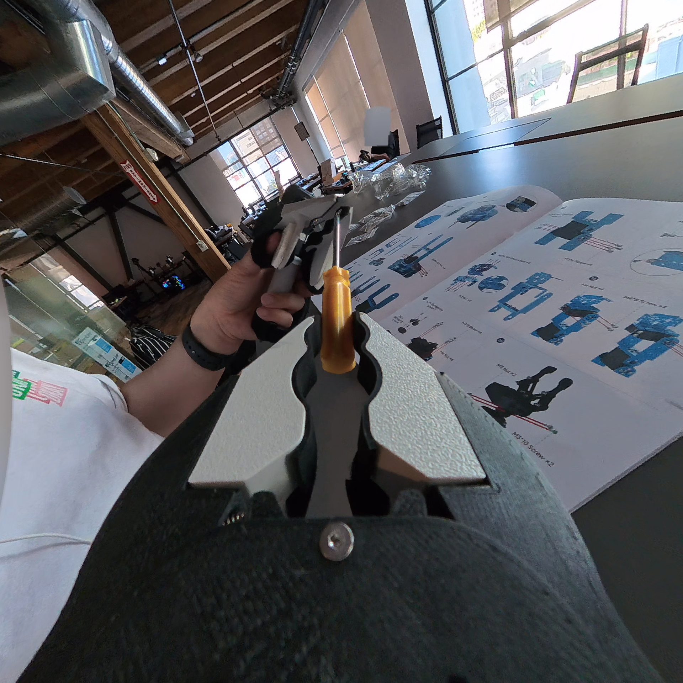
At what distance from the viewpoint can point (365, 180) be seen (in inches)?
35.68

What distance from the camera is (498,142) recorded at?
0.601m

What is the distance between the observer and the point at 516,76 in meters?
3.515

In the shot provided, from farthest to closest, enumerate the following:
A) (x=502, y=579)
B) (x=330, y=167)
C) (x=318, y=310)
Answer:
1. (x=330, y=167)
2. (x=318, y=310)
3. (x=502, y=579)

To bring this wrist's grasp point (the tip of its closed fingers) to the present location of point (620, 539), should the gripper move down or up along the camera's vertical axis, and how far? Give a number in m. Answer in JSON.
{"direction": "down", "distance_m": 0.090}

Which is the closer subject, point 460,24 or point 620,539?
point 620,539

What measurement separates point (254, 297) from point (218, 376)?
4.90 inches

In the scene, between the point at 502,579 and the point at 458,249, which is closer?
the point at 502,579

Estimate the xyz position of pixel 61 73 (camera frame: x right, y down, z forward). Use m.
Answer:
(-2.045, -1.951, 2.089)

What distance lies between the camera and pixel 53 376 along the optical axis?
0.889 ft

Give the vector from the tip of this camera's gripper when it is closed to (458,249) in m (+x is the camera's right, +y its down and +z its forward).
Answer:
(0.132, -0.089, 0.165)

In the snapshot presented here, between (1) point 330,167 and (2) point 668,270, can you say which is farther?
(1) point 330,167

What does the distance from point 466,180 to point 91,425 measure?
0.643 meters

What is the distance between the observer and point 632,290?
19.0 centimetres

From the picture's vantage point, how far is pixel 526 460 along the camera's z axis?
6.8cm

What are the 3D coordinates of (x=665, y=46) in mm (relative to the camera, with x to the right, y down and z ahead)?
(2700, -2460, 2392)

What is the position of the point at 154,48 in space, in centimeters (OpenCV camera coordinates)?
(-247.3, -387.8, 379.8)

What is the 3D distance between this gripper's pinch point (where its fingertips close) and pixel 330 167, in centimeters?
540.5

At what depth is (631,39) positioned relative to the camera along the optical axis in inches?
70.73

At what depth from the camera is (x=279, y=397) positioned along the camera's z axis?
8.5 centimetres

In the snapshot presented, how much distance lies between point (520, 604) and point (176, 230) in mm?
4169

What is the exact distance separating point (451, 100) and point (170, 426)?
603.0cm

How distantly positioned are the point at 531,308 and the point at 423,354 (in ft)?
0.288

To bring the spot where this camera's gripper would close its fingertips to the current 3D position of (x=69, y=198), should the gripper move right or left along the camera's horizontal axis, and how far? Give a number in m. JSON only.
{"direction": "left", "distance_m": 4.614}

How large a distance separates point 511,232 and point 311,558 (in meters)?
0.359

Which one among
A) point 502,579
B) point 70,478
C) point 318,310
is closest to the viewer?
point 502,579

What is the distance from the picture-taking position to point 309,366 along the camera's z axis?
10.4cm
